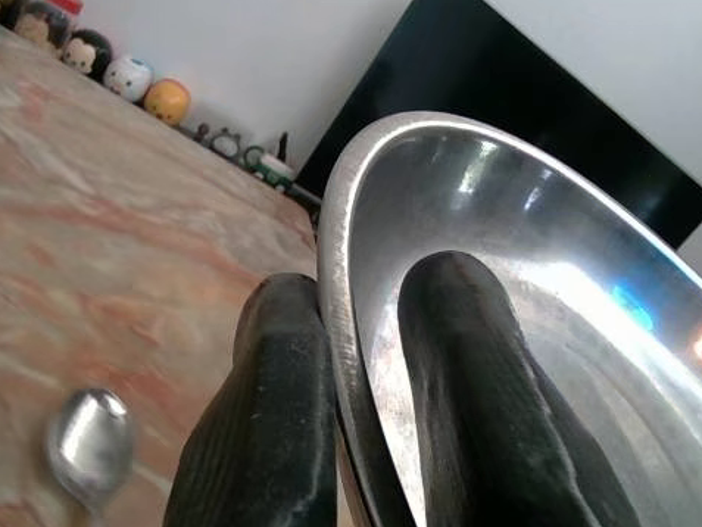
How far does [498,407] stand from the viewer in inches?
2.58

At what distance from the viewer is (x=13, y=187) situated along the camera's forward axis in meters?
0.456

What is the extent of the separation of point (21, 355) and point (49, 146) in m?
0.315

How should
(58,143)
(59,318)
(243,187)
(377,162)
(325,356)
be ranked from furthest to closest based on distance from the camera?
(243,187) > (58,143) > (59,318) > (377,162) > (325,356)

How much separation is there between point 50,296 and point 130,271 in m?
0.090

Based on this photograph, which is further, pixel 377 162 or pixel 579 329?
pixel 579 329

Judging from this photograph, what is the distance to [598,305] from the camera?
211 millimetres

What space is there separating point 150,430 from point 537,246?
0.769 ft

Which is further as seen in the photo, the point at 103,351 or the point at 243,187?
the point at 243,187

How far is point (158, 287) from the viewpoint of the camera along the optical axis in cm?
46.4

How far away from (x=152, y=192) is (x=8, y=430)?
1.279ft

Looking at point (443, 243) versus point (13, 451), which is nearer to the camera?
point (443, 243)

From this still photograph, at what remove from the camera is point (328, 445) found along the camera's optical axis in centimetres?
6.3

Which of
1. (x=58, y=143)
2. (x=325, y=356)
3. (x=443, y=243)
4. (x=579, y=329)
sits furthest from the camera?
(x=58, y=143)

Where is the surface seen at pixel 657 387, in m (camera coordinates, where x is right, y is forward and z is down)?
(0.105, 0.208, 0.043)

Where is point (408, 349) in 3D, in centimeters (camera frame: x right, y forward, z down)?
(0.9, 9.7, 1.4)

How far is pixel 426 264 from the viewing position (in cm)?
10.1

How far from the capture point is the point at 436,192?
0.168 meters

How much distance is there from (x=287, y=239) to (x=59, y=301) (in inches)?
16.48

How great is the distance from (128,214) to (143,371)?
8.78 inches

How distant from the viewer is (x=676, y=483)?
0.617ft

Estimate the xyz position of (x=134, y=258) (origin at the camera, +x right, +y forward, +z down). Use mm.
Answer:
(-176, 479, -4)

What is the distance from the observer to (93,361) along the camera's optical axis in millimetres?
344
